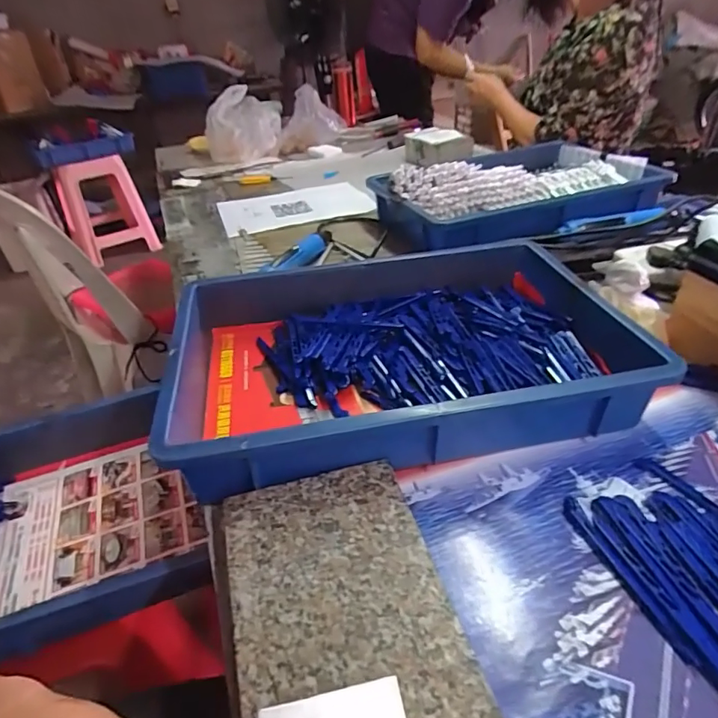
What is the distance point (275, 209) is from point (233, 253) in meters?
0.234

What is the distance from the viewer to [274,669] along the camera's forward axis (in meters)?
0.279

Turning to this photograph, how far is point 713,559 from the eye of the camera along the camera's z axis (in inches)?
13.45

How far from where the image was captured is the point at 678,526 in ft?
1.192

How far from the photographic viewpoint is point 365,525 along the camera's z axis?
1.161ft

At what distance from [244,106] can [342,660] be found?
143.4 cm

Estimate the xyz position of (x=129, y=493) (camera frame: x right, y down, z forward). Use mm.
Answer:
(-293, 172, 626)

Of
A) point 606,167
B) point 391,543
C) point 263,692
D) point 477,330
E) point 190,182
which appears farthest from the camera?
point 190,182

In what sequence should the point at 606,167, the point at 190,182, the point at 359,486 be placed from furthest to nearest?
the point at 190,182 → the point at 606,167 → the point at 359,486

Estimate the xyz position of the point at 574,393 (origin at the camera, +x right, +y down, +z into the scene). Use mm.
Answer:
(169, 27, 385)

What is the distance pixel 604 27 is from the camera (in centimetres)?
102.4

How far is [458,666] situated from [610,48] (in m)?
1.212

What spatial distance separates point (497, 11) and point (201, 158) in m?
1.113

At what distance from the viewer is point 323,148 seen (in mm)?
1357

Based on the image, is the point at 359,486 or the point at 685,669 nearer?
the point at 685,669

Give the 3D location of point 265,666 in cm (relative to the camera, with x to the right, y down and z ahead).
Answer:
(-5.3, 17.6, 28.1)

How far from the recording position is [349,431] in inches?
14.31

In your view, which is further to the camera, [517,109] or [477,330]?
[517,109]

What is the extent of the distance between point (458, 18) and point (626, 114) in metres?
0.811

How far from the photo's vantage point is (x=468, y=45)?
1801mm

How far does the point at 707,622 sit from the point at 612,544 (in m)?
0.066

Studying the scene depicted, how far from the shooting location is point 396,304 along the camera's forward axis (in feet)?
1.984

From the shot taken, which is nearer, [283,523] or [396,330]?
[283,523]
